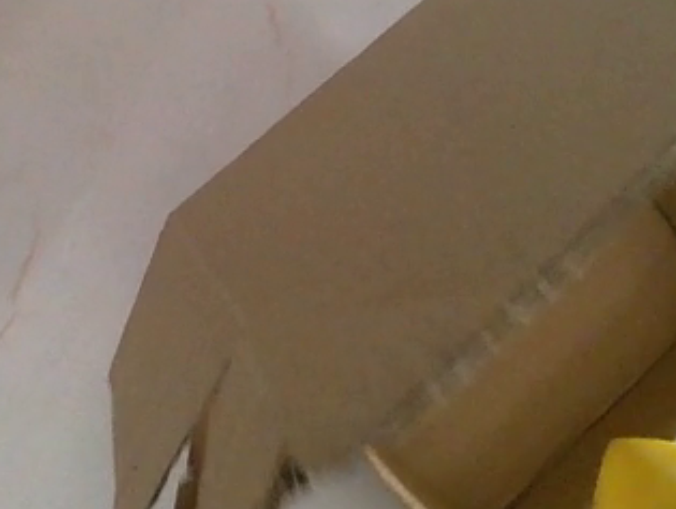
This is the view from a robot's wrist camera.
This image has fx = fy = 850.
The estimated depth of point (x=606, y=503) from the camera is 9.9 centimetres.
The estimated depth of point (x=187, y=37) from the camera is 31.9 centimetres.
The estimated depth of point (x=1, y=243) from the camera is 29.7 centimetres.
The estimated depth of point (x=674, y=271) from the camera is 33.7 centimetres.
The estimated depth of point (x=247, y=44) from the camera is 32.4 centimetres.
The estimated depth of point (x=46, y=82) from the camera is 30.7 centimetres.
